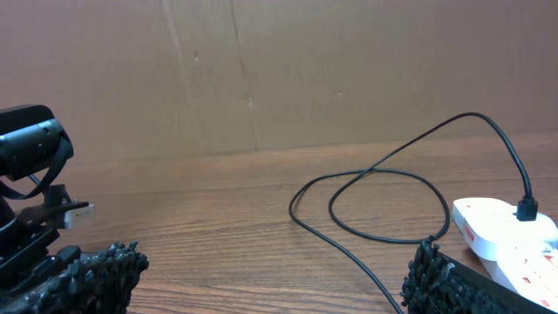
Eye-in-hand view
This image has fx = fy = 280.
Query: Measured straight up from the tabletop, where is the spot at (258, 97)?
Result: around 12.5 cm
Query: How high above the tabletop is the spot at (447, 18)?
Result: around 22.1 cm
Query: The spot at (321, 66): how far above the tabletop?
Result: around 16.9 cm
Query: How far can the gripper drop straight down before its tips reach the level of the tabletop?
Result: around 18.8 cm
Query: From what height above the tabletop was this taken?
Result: around 25.8 cm
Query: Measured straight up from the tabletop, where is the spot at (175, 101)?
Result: around 13.9 cm
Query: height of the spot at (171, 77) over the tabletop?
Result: around 19.3 cm
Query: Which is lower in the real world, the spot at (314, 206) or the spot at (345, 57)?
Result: the spot at (314, 206)
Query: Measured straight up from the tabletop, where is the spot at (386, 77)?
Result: around 13.2 cm
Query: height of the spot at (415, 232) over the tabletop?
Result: around 0.0 cm
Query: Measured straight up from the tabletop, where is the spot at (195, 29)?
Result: around 27.8 cm
